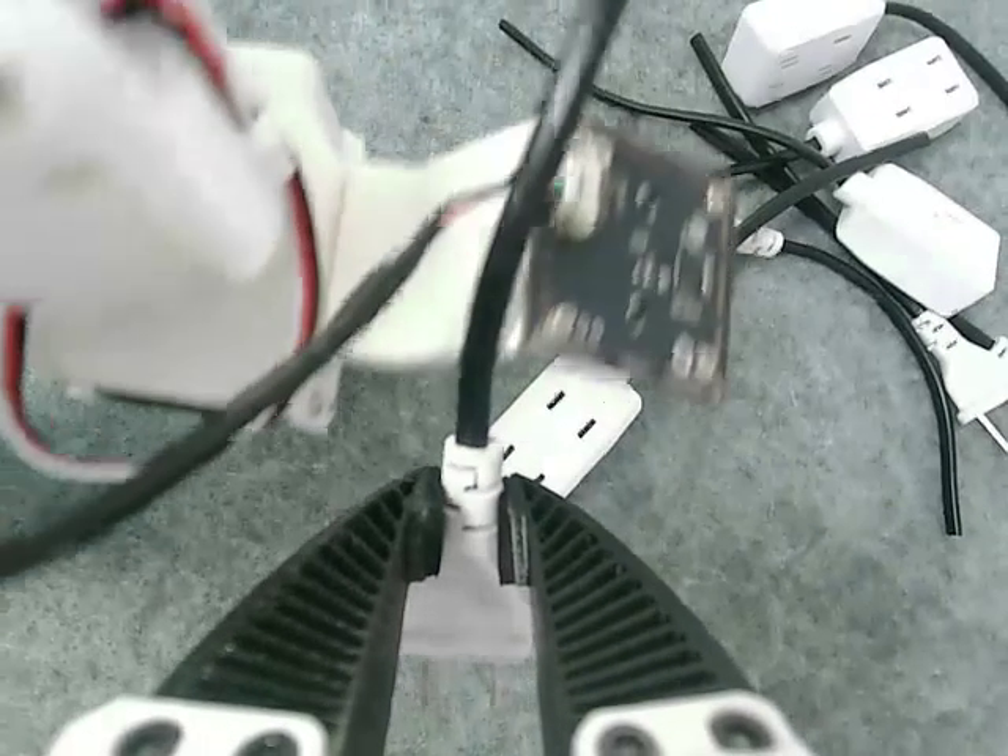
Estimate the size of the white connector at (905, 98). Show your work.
Actual size ≈ 5.6 cm
Opposite edges: (818, 142), (962, 71)
Size in pixels = √((962 − 818)² + (142 − 71)²) = 161 px
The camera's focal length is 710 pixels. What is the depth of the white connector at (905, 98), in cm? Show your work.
Depth = focal length × actual size / size in pixels = 710 × 5.6 / 161 = 24.7 cm
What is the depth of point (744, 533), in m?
0.23
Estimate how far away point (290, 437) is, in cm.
21.9
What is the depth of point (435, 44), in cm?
24.9
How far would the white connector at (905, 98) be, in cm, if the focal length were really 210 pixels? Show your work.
Depth = focal length × actual size / size in pixels = 210 × 5.6 / 161 = 7.3 cm
